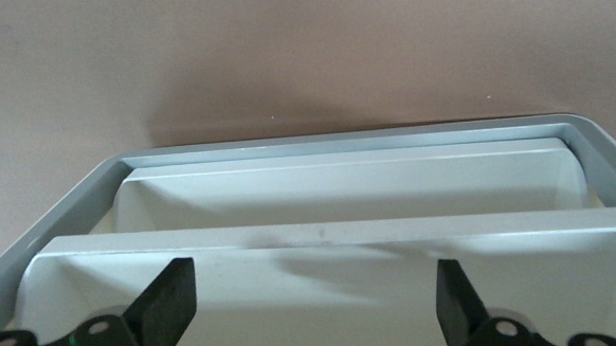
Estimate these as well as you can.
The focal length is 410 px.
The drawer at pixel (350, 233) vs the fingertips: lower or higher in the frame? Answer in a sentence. In the frame, the drawer at pixel (350, 233) appears higher than the fingertips.
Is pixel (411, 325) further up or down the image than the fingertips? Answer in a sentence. In the image, pixel (411, 325) appears further down.
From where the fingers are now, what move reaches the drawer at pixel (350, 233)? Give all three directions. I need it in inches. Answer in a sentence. From the current fingertip position, the drawer at pixel (350, 233) is reached by moving 0.5 in right, 0.8 in up and 0.1 in back.
